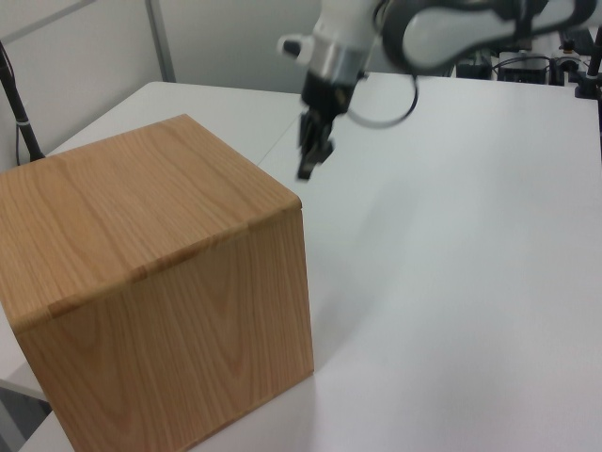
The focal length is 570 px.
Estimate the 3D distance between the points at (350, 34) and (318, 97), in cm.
9.9
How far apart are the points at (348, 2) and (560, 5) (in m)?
0.254
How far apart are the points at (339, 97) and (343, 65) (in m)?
0.050
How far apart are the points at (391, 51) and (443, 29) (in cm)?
6.6
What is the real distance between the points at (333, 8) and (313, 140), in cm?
19.4
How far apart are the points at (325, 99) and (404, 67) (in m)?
0.142
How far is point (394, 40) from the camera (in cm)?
69.1
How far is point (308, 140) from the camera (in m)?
0.872
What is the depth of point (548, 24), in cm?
68.7
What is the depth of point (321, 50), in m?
0.784
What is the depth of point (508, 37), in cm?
69.1
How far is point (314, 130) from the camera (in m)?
0.855
